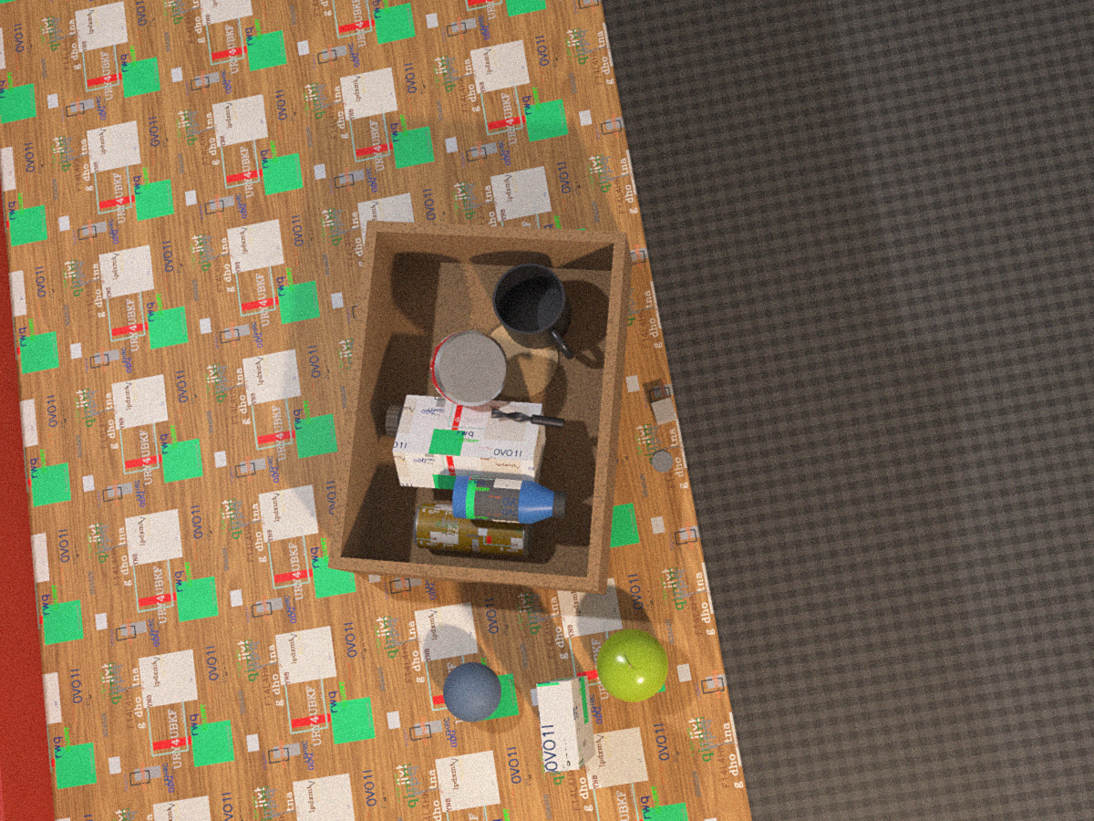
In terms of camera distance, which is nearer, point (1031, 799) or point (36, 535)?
point (36, 535)

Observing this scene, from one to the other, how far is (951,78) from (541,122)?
3.051ft

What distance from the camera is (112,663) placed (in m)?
1.572

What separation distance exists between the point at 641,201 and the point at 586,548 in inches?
35.18

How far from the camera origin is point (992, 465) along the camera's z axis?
2091mm

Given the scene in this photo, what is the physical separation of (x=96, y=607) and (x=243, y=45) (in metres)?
0.739

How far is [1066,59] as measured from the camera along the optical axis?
2192 millimetres

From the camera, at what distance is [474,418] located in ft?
4.843

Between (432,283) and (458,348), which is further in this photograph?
(432,283)

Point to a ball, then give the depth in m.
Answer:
(471, 691), 1.448 m

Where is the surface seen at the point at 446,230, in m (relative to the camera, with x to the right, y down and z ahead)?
(-0.115, -0.206, 1.489)

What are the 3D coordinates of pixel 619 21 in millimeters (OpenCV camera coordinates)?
(128, -687, 2302)

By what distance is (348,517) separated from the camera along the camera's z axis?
146.1cm

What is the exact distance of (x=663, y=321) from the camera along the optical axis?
2198 millimetres

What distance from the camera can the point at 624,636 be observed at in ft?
4.738

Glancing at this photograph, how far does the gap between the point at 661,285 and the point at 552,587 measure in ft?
2.985

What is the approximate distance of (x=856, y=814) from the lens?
6.643 ft
